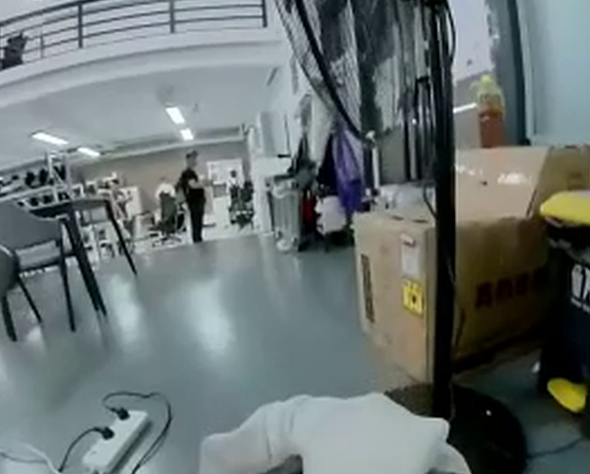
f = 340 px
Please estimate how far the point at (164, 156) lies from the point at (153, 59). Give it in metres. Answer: 1.71 m
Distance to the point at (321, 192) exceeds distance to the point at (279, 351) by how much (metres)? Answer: 1.98 m
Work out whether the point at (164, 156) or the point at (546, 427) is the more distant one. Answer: the point at (164, 156)
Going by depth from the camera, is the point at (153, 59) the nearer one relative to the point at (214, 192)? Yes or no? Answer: yes
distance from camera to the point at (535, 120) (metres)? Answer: 1.33 m
